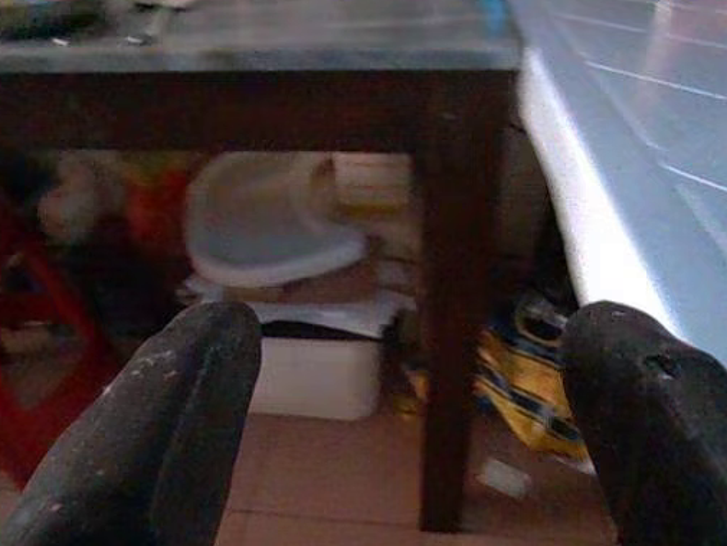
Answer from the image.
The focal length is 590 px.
| yellow bag (x, y) | (530,389) |
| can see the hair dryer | nope |
| sensor-to-surface at (531,306) distance | 907 mm |
